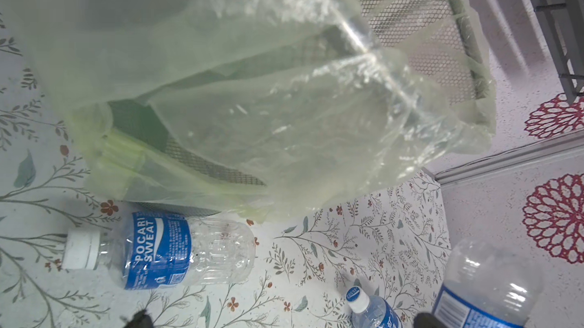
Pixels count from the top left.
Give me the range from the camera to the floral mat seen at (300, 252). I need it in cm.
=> 40.1 centimeters
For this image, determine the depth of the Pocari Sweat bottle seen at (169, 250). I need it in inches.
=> 9.1 inches
